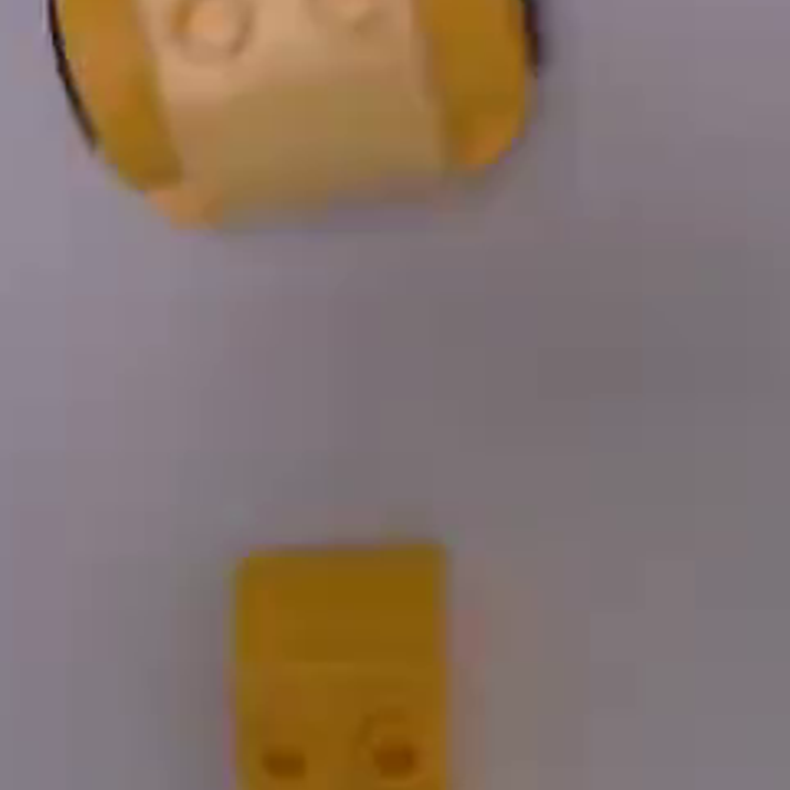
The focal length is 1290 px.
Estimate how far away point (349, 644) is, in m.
0.172
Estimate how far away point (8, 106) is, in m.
0.177
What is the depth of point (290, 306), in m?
0.183
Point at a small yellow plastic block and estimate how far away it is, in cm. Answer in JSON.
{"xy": [342, 693], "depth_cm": 16.9}
